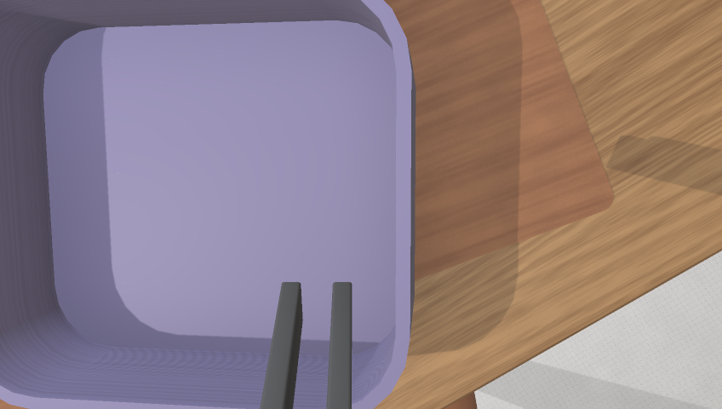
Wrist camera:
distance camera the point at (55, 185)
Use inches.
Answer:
13.7 inches from the camera.
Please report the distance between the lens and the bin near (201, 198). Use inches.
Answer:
The depth is 13.3 inches.
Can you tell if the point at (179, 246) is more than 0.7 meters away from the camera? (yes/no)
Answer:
no
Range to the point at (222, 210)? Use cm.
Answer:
33.7 centimeters or so.
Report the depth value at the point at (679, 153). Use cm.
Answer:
It's 30.7 centimeters away.
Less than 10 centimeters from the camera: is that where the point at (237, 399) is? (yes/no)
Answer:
no
